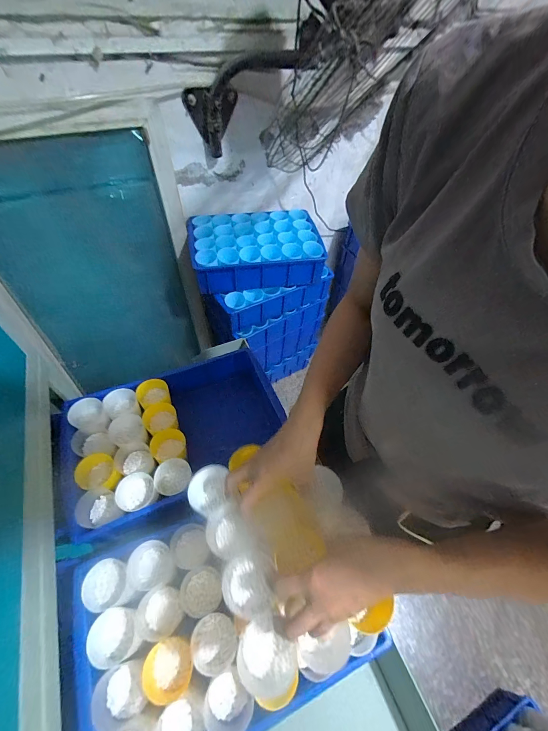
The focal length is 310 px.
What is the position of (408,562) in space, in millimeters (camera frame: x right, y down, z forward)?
(126, 185, 286)

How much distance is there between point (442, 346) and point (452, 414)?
50mm

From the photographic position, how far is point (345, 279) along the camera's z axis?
147.2 cm

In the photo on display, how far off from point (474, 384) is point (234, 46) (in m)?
1.050

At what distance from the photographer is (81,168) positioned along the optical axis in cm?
76.0

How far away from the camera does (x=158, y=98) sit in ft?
2.445

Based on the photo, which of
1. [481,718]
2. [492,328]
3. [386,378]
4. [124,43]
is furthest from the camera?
[481,718]

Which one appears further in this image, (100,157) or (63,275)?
(63,275)

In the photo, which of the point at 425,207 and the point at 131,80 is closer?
the point at 425,207

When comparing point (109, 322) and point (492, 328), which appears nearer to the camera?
point (492, 328)

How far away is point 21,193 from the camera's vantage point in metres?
0.760

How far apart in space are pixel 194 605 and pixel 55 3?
1.263m

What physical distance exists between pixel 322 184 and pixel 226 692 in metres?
1.321

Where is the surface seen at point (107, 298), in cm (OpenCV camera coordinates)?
(-53.6, -21.5, 98.5)

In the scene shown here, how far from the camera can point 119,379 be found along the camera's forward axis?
1.149 metres

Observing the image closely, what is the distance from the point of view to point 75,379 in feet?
3.538

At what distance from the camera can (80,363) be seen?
106.3 centimetres

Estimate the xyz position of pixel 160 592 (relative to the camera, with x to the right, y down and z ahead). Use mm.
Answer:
(-175, 351, 471)

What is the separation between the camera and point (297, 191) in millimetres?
1072

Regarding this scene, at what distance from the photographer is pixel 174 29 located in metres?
0.704

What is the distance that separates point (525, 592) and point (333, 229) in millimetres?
1277

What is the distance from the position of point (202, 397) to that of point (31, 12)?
1.042m

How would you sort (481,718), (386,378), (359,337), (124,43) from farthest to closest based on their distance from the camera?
1. (481,718)
2. (124,43)
3. (359,337)
4. (386,378)
